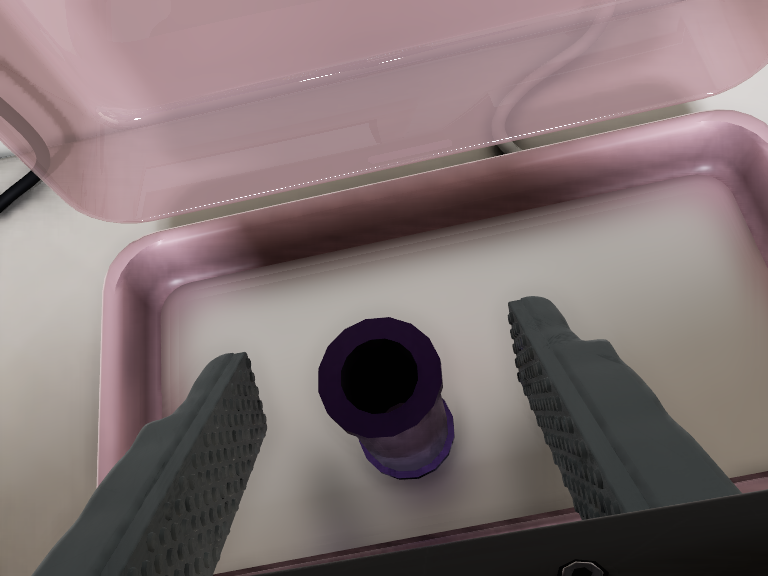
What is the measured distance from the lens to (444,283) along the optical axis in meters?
0.246

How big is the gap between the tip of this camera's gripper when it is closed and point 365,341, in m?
0.013

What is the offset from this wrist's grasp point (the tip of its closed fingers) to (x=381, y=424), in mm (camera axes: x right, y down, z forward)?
(-1, 12, -19)

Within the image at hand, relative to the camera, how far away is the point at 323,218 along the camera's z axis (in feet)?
0.800

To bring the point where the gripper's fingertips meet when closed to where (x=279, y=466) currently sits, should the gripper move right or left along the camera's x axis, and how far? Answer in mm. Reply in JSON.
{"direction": "left", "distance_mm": 35}

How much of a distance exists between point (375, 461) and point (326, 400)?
58 mm

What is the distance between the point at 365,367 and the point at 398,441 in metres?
0.023

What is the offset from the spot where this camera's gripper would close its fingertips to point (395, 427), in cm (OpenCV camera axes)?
(0.3, 1.3, -2.0)

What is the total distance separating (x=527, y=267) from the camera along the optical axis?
0.801 ft

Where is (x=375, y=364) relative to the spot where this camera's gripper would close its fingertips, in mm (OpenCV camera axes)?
(-2, 0, 7)

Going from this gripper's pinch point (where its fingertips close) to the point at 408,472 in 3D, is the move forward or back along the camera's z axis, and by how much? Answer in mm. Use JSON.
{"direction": "forward", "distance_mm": 31}

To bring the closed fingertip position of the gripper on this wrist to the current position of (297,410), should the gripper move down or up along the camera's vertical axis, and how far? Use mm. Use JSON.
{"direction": "down", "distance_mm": 21}

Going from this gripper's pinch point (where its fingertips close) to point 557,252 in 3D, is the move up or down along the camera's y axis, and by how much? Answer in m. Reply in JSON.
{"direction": "up", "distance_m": 0.034}

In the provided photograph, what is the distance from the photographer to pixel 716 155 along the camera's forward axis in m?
0.245

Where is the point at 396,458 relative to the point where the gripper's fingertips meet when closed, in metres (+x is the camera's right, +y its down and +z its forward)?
(0.004, 0.028, 0.013)

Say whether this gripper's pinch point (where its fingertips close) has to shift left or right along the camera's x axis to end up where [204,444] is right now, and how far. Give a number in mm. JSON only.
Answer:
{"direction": "left", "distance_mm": 37}

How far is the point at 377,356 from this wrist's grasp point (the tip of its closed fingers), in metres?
0.004

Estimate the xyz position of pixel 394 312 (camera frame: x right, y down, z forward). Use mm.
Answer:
(4, 9, 244)

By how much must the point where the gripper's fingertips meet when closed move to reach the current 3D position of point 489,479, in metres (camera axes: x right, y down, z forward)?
(0.034, 0.040, 0.031)

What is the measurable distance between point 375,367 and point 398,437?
0.031 meters
